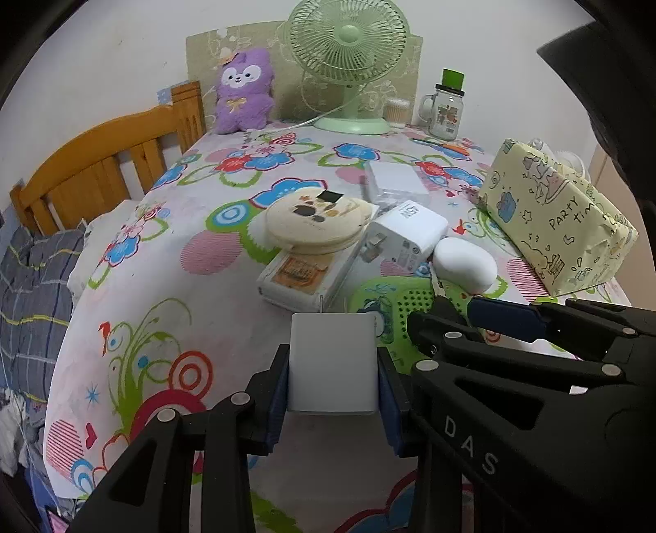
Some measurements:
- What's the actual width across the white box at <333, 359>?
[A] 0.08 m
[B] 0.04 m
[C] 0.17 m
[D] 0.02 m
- B
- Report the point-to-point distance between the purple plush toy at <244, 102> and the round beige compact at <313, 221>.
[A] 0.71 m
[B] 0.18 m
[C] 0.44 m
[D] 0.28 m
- C
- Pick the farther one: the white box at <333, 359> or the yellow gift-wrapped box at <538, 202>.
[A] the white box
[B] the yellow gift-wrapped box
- B
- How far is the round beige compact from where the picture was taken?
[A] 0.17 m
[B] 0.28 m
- A
